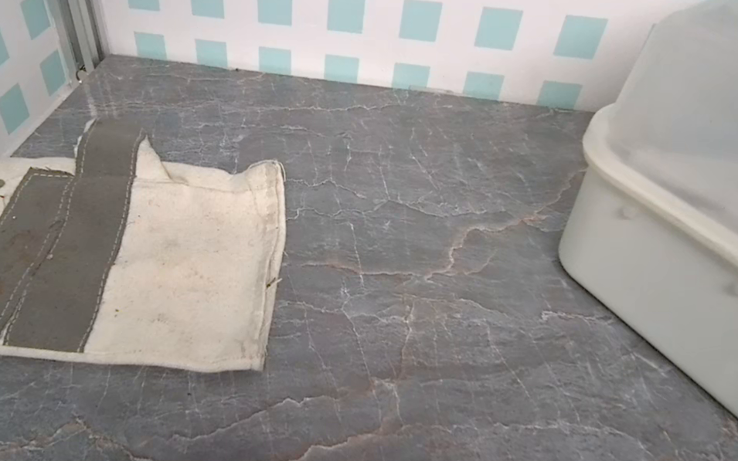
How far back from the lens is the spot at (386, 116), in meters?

roughly 0.387 meters

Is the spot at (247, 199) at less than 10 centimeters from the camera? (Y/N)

N

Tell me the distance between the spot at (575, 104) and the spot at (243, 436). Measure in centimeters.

roughly 37.2 centimeters

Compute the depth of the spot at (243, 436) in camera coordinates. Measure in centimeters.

roughly 20.8 centimeters

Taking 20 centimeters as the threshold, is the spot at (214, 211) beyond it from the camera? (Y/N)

Y

